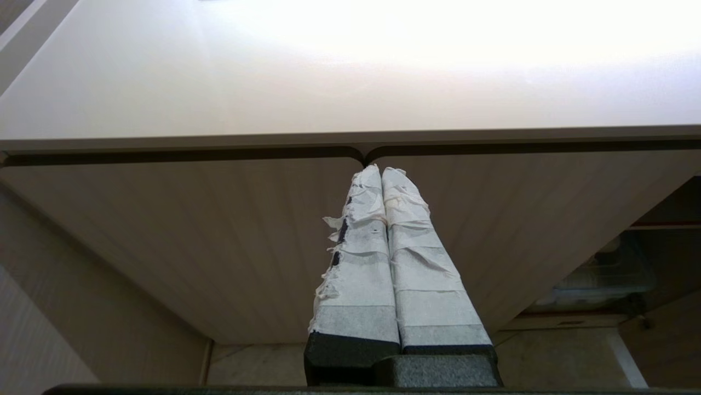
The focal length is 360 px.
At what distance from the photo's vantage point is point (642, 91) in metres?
0.404

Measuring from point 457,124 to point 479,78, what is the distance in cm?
8.3

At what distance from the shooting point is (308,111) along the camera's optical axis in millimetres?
377

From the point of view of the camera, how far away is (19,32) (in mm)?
414

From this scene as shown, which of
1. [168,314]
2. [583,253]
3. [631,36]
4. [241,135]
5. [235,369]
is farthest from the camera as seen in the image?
[235,369]

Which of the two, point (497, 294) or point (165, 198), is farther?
point (497, 294)

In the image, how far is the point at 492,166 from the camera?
414 mm

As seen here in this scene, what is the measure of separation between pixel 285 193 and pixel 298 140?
95 millimetres

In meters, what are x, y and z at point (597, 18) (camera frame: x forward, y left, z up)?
(0.491, -0.338, 0.255)

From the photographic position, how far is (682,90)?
40.5 centimetres

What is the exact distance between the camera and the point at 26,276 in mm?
514

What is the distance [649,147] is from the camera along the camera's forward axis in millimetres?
399

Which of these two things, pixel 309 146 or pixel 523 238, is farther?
pixel 523 238

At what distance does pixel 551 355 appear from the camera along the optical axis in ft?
3.641

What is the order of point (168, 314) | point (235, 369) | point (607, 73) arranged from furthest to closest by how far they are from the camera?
1. point (235, 369)
2. point (168, 314)
3. point (607, 73)

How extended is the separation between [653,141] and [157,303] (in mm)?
944

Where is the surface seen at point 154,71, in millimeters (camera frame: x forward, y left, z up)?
(414, 233, 153)

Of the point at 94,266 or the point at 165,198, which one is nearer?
the point at 165,198

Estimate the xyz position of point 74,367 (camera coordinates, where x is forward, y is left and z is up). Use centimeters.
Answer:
(60.0, 47.4, -28.0)

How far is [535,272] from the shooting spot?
2.250 feet

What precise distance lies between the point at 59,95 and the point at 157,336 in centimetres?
62.6

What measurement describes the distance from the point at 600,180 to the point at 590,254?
0.236m

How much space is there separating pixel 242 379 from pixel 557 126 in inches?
42.09
